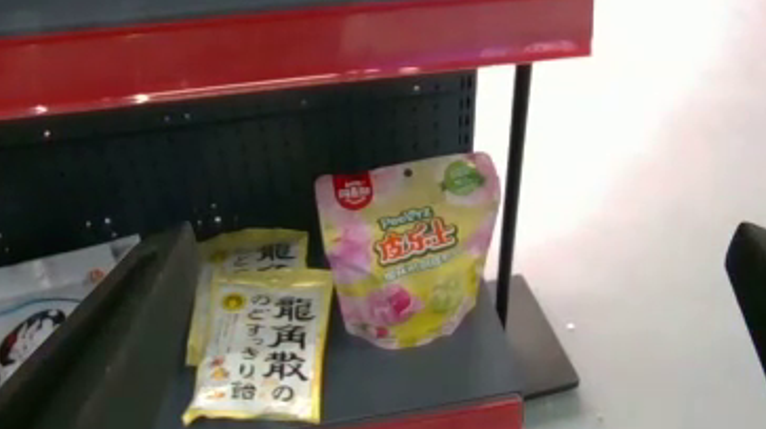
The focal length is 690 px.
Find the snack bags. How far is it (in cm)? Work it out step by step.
Pixel: (409, 253)
Opposite edges: (331, 267), (491, 240)
Span in pixels = sqrt((491 - 331)^2 + (267 - 240)^2) = 162 px
Physical span ≈ 16.2 cm
Depth = focal length * physical span / span in pixels = 690 * 16.2 / 162 = 69.0 cm
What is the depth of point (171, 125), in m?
0.762
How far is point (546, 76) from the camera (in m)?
2.115
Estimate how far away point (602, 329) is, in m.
1.513
